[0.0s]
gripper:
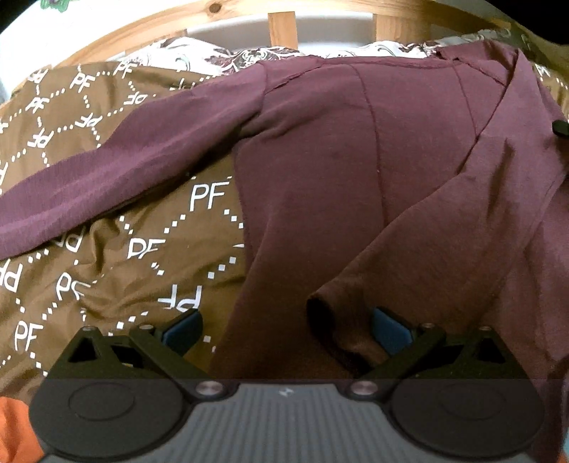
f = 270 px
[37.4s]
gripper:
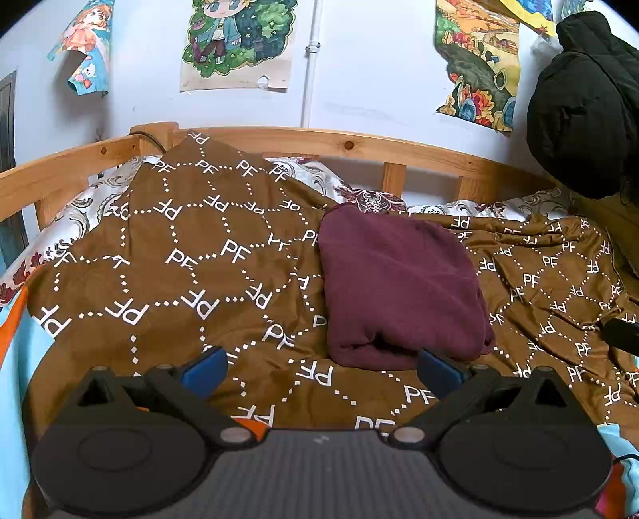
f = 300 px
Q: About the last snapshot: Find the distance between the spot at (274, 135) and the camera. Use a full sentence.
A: The distance between the lens and the spot at (274, 135) is 55.4cm.
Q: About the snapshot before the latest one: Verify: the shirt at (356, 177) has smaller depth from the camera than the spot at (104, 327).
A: no
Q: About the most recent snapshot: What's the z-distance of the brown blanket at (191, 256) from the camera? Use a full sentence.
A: Relative to the camera, the brown blanket at (191, 256) sits at a depth of 31.3cm.
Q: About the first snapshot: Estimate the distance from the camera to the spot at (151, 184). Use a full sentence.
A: The spot at (151, 184) has a depth from the camera of 21.7cm.
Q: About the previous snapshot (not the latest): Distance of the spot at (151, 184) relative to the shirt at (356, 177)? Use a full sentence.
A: The distance of the shirt at (356, 177) from the spot at (151, 184) is about 18.3cm.
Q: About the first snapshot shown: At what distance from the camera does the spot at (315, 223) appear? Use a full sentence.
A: In camera coordinates, the spot at (315, 223) has a depth of 19.1cm.
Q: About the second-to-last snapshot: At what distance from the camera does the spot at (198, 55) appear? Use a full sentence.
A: Measured from the camera, the spot at (198, 55) is 33.9cm away.
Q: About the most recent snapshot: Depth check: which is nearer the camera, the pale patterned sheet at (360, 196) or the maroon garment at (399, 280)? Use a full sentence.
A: Of the pale patterned sheet at (360, 196) and the maroon garment at (399, 280), the shallower in depth is the maroon garment.
